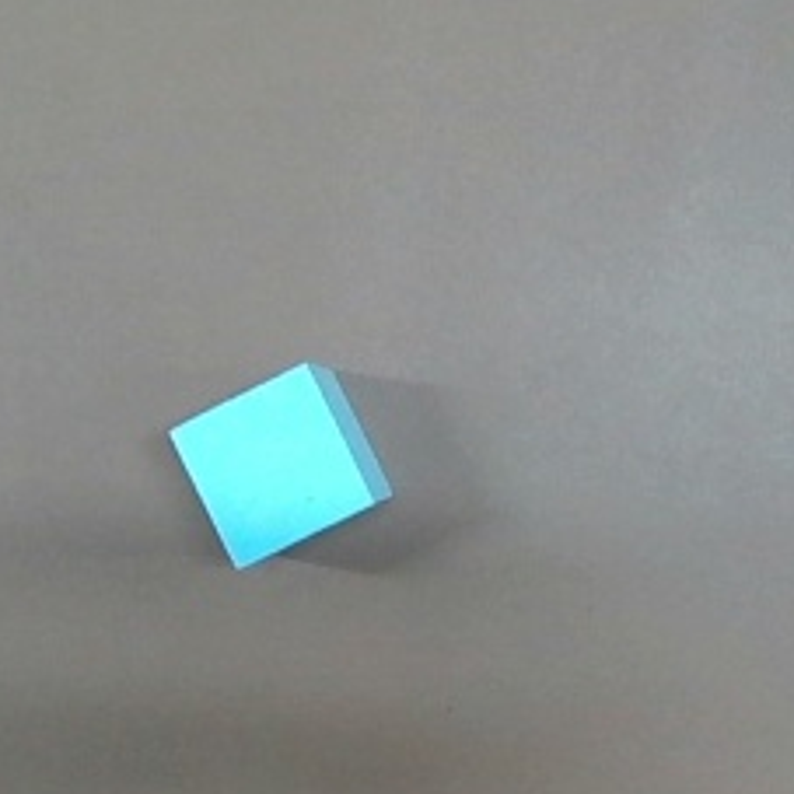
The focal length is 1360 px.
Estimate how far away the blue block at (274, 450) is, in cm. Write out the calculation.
Actual size ≈ 5.9 cm
Opposite edges: (245, 392), (316, 532)
Size in pixels = √((316 - 245)² + (532 - 392)²) = 157 px
Distance = focal length · actual size / size in pixels = 1360 · 5.9 / 157 = 51.1 cm
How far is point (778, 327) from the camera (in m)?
0.56
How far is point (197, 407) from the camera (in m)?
0.57
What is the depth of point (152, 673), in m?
0.58
